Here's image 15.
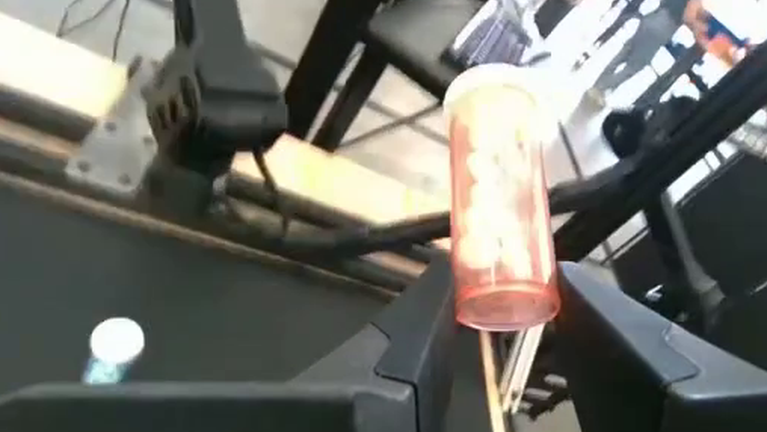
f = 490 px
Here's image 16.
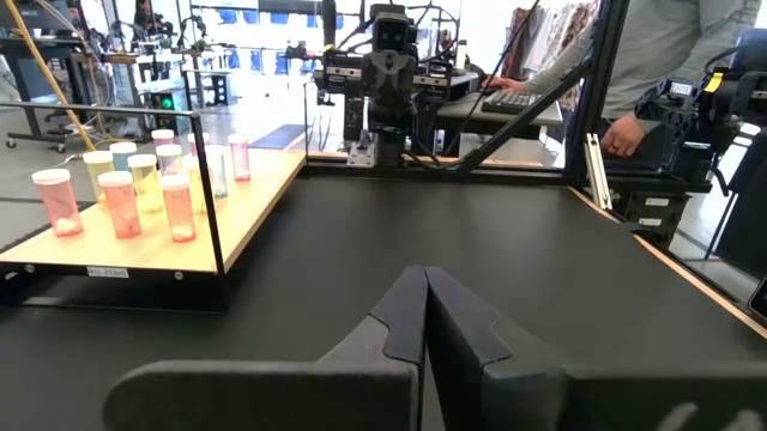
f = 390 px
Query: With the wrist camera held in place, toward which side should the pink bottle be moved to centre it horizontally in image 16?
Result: right
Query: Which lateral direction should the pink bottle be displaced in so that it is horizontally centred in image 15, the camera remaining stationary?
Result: left
